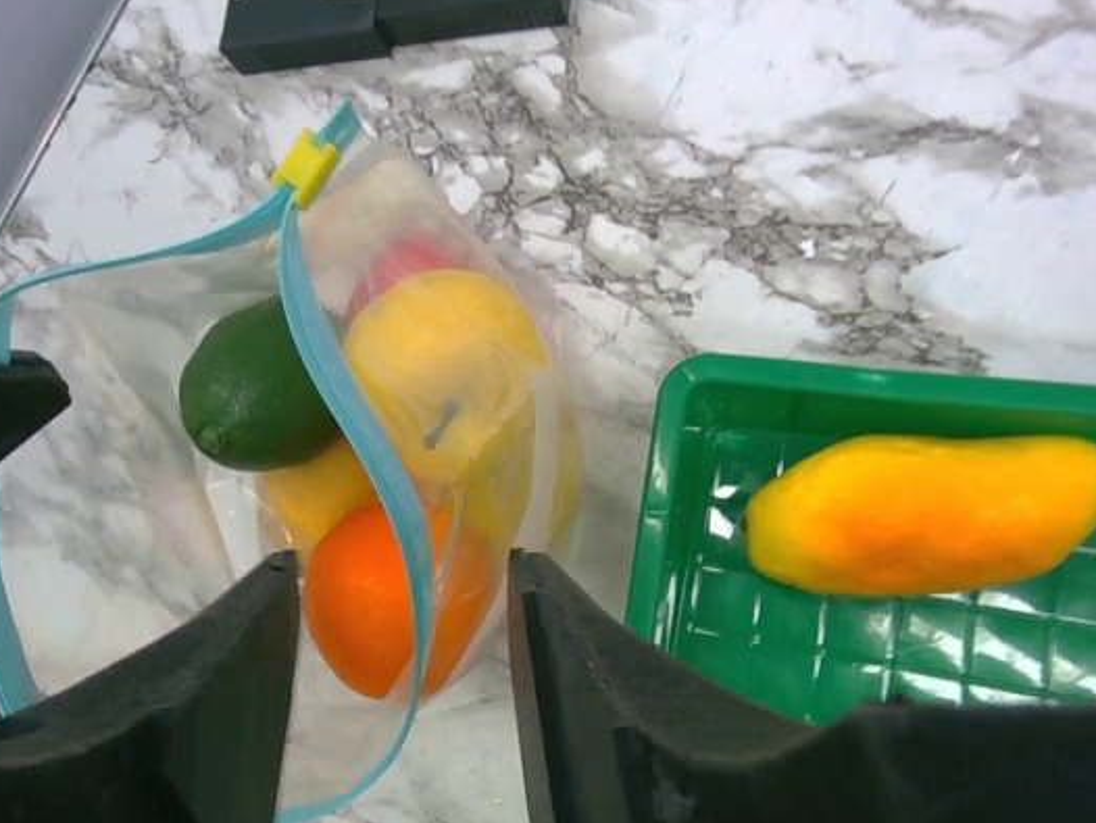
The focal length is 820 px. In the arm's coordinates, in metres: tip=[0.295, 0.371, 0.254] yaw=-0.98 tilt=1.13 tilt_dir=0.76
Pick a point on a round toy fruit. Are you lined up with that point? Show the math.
Round toy fruit: pixel (355, 594)
Going straight down, the gripper lands at: (612, 621)
Gap right in the image ≈ -0.073 m
Gap up in the image ≈ 0.007 m
Image right, in the arm's axes = (cos(yaw), sin(yaw)) = (cos(-0.98), sin(-0.98)) = (0.557, -0.830)
Image up, in the arm's axes = (-sin(yaw), cos(yaw)) = (0.830, 0.557)
Move = gap right * image right + gap up * image up = -0.073 * (0.557, -0.830) + 0.007 * (0.830, 0.557) = (-0.035, 0.064) m
Goal = tip + move = (0.295, 0.371) + (-0.035, 0.064) = (0.260, 0.435) m
Distance to move = sqrt((-0.035)^2 + 0.064^2) = 0.073 m
Lined up (within 0.02 m)? 0.073 >= 0.02, so no
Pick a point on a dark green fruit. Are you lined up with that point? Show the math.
Dark green fruit: pixel (253, 407)
Going straight down, the gripper lands at: (612, 621)
Gap right in the image ≈ -0.098 m
Gap up in the image ≈ 0.071 m
Image right, in the arm's axes = (cos(yaw), sin(yaw)) = (cos(-0.98), sin(-0.98)) = (0.557, -0.830)
Image up, in the arm's axes = (-sin(yaw), cos(yaw)) = (0.830, 0.557)
Move = gap right * image right + gap up * image up = -0.098 * (0.557, -0.830) + 0.071 * (0.830, 0.557) = (0.004, 0.121) m
Goal = tip + move = (0.295, 0.371) + (0.004, 0.121) = (0.299, 0.492) m
Distance to move = sqrt(0.004^2 + 0.121^2) = 0.121 m
Lined up (within 0.02 m)? 0.121 >= 0.02, so no
